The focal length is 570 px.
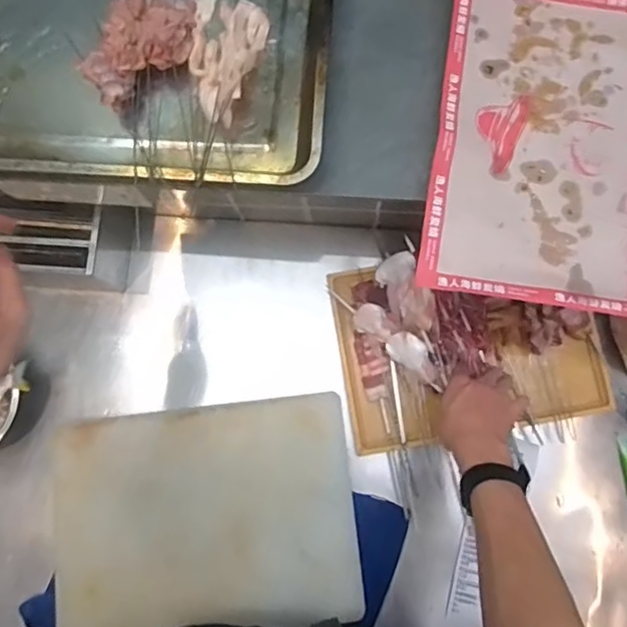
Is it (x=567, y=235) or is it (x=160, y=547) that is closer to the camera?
(x=567, y=235)

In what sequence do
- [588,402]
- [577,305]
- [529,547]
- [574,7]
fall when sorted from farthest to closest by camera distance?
[588,402] > [574,7] > [577,305] > [529,547]

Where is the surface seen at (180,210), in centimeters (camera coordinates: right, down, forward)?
(-19.0, -15.0, 82.4)

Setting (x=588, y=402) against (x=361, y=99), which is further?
(x=588, y=402)

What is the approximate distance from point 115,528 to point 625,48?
852mm

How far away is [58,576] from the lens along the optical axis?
30.39 inches

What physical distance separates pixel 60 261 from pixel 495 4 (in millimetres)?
605

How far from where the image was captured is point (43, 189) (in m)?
0.666

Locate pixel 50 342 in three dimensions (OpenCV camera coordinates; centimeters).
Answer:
(-36.5, 3.8, 81.1)

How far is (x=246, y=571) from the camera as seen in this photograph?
30.02 inches

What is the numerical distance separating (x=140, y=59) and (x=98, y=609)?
2.222 feet

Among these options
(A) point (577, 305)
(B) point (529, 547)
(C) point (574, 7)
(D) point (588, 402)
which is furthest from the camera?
(D) point (588, 402)

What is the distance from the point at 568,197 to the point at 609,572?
21.55 inches

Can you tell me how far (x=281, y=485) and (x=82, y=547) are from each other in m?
0.275

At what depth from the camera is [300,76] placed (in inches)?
23.85

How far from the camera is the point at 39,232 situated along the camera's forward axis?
74.2 centimetres

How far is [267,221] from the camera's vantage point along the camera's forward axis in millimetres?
854

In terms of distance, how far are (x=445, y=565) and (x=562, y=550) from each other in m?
0.177

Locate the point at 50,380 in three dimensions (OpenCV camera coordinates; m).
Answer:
(-0.366, 0.092, 0.815)

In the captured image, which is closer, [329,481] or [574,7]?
[574,7]

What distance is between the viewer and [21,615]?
0.768 meters

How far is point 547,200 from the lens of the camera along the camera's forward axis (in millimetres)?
563

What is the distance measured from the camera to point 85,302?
82.3 centimetres
